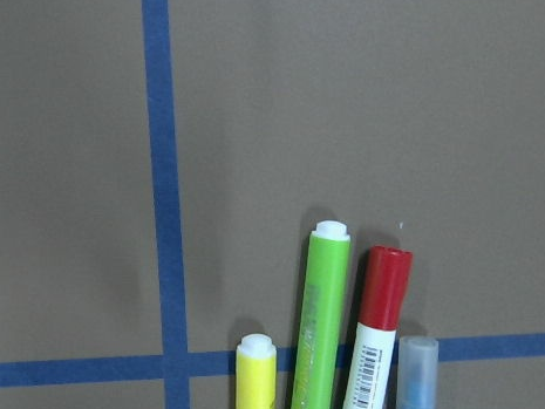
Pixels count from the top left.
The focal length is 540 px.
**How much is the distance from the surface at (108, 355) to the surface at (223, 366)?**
4.6cm

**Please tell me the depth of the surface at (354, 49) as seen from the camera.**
21.8cm

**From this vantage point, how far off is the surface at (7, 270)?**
20.6cm

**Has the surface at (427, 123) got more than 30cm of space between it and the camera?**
no

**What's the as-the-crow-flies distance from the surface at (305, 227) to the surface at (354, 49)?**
7.4cm

